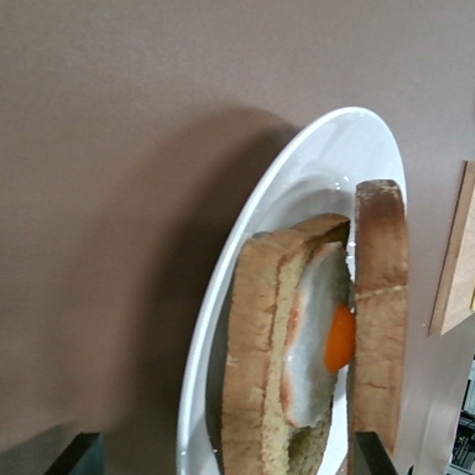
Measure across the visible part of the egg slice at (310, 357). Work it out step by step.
Real size ≈ 8.1 cm
Opposite edges: (301, 427), (327, 244)
Apparent size = √((327 − 301)² + (427 − 244)²) = 185 px
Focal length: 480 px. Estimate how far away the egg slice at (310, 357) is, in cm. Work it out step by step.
Distance = focal length × real size ÷ apparent size = 480 × 8.1 ÷ 185 = 21.0 cm
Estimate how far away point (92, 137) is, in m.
0.138
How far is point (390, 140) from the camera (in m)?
0.253
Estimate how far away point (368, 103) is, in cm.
30.4
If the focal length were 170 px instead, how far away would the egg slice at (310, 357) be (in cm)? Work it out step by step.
Distance = focal length × real size ÷ apparent size = 170 × 8.1 ÷ 185 = 7.4 cm
